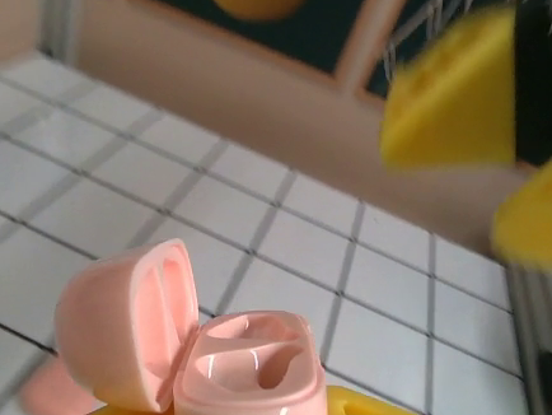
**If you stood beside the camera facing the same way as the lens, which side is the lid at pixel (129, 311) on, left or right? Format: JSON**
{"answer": "left"}

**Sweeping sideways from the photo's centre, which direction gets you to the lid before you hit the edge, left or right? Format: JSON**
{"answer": "left"}

